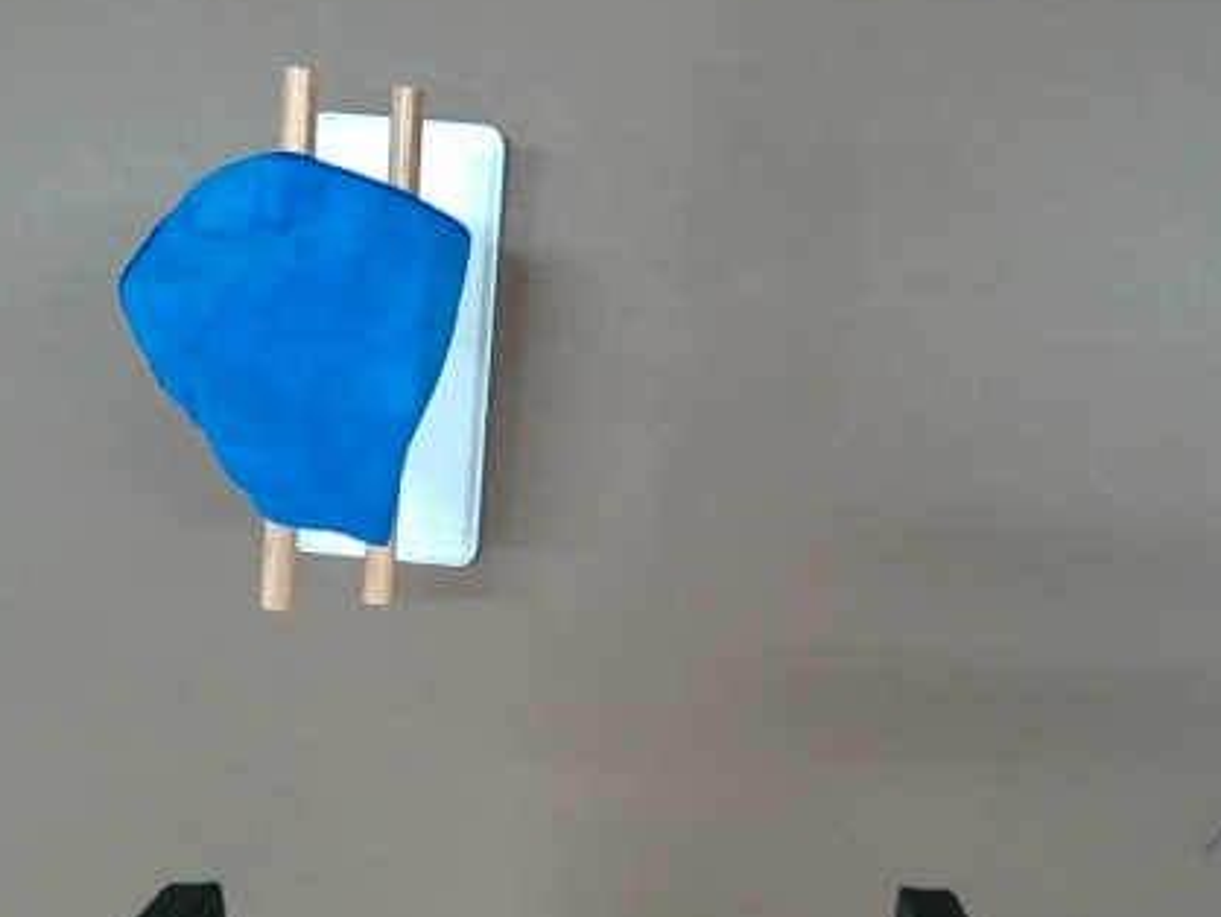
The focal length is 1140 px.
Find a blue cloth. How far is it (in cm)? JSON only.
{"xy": [293, 296], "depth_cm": 48.3}
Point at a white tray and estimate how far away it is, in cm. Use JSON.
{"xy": [462, 153], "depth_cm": 60.9}
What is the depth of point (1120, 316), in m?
0.62
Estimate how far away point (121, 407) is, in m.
0.64
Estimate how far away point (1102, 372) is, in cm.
62.0
